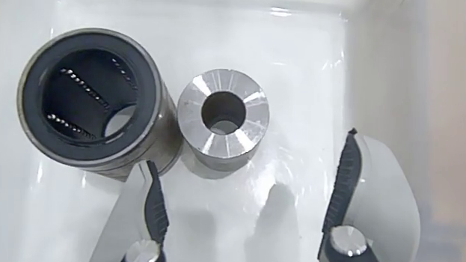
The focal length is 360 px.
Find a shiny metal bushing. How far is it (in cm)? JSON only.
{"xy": [223, 109], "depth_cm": 16.2}
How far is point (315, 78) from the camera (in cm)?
20.8
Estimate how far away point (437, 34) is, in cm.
13.0
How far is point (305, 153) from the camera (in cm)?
20.2
